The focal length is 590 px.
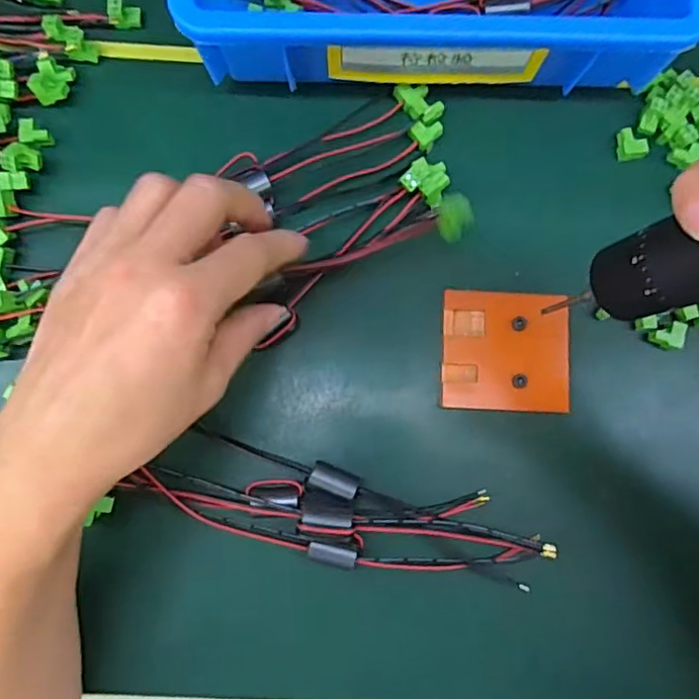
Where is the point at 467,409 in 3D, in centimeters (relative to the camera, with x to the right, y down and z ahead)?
(7.1, 3.6, 35.0)

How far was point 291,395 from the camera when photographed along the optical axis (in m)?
0.356

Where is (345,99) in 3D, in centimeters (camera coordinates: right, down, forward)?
(-0.2, -16.1, 37.8)

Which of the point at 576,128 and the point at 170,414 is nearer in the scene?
the point at 170,414

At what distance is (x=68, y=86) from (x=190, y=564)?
30.8 centimetres

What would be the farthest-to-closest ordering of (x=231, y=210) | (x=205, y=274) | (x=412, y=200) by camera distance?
(x=412, y=200) > (x=231, y=210) > (x=205, y=274)

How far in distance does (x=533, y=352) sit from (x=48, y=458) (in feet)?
0.858

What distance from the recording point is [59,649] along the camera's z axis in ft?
0.963

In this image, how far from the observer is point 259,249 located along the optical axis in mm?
269

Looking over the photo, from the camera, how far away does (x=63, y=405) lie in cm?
23.2

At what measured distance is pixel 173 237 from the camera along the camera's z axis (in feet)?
0.816

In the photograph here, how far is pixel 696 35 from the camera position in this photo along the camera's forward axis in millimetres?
312

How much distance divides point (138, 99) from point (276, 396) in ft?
0.706

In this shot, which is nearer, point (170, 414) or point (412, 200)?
point (170, 414)

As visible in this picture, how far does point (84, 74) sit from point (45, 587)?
1.016 ft

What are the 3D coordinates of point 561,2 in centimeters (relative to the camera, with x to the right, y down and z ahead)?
(14.0, -22.9, 38.3)

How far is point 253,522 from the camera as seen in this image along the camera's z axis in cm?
34.0

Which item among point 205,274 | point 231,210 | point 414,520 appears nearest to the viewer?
point 205,274

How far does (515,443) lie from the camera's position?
350 millimetres

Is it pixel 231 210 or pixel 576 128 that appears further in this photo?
pixel 576 128

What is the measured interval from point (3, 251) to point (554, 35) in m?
0.354

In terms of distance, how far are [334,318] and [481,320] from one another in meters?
0.090

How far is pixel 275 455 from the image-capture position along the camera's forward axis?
34.8 cm
